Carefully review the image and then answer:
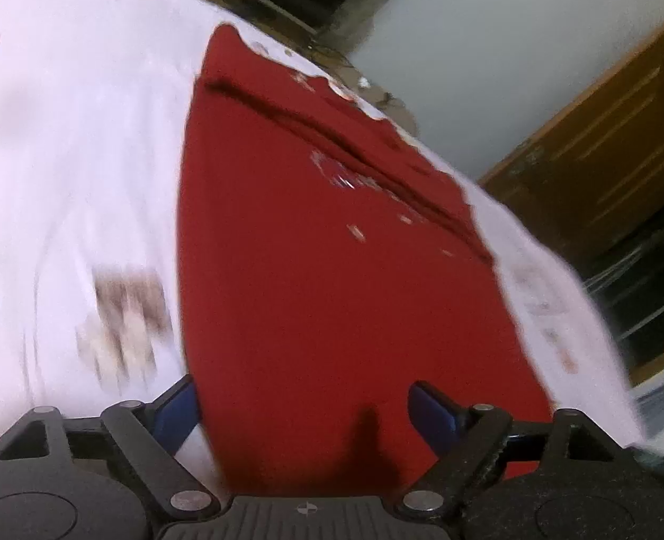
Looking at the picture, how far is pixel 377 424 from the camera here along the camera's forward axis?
19.3 centimetres

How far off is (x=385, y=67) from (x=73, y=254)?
53.71 inches

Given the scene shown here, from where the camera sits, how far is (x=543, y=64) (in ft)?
4.112

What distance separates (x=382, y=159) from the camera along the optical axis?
45.6cm

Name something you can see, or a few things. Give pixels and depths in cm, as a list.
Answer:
- white printed cloth (16, 189): 13.1 cm

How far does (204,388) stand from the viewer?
5.64 inches

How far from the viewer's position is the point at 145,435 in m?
0.078

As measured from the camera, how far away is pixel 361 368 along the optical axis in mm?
211

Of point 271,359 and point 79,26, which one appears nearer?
point 271,359

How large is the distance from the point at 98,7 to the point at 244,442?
386 mm

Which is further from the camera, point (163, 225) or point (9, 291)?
point (163, 225)

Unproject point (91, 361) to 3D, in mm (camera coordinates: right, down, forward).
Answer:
(-86, 32, 122)

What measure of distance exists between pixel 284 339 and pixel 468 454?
0.120m

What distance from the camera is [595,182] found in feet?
4.970

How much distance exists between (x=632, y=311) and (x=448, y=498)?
3.771 meters

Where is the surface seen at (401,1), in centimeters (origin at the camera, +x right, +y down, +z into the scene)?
(23.9, -88.8, 108.5)

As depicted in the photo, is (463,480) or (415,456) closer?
(463,480)

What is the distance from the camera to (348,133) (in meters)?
0.439
